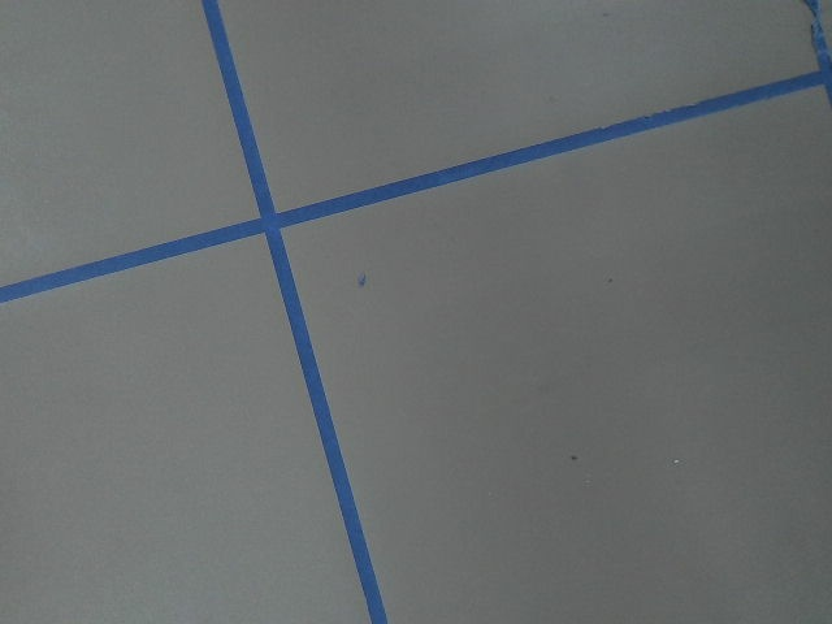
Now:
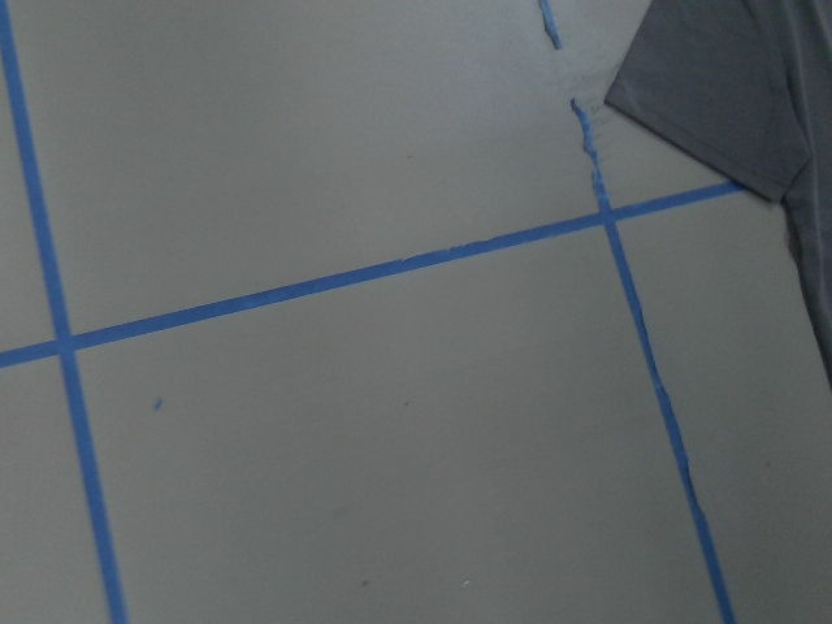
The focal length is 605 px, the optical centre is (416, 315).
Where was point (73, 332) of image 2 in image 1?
[277, 209]
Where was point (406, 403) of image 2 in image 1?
[609, 281]
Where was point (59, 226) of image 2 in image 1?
[256, 102]
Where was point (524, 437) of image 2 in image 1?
[735, 317]
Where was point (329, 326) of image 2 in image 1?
[528, 201]
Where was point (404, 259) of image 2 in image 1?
[605, 127]
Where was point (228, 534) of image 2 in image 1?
[435, 409]
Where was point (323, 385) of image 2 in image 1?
[523, 262]
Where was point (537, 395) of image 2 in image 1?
[749, 273]
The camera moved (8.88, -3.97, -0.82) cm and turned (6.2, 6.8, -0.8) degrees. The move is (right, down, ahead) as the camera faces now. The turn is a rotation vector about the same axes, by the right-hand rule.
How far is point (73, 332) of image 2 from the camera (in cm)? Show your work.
In image 1: (277, 209)
Lens distortion: small
Without the rotation = (277, 209) rotated by (-6.2, -6.8, 0.8) degrees = (202, 271)
Parallax in x = 202 - 73 = 129 px
Pixels from centre = 202 - 416 = -214 px
Depth = (focal length × move right - pixels from centre × move ahead) / parallax = (605 × 8.88 - (-214) × (-0.82)) / 129 = (5372.4 - 175.48) / 129 = 5196.92 / 129 = 40.3 cm
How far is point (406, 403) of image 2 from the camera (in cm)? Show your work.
In image 1: (609, 281)
Lens distortion: small
Without the rotation = (609, 281) rotated by (-6.2, -6.8, 0.8) degrees = (532, 349)
Parallax in x = 532 - 406 = 126 px
Pixels from centre = 532 - 416 = 116 px
Depth = (focal length × move right - pixels from centre × move ahead) / parallax = (605 × 8.88 - 116 × (-0.82)) / 126 = (5372.4 - (-95.12)) / 126 = 5467.52 / 126 = 43.4 cm
